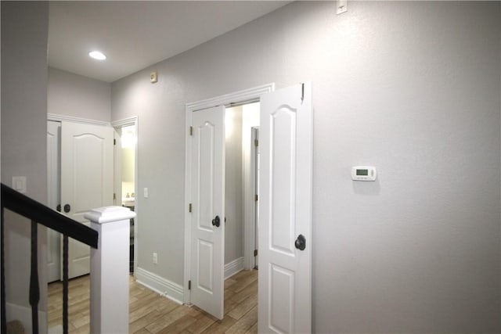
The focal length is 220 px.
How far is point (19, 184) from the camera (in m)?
1.533
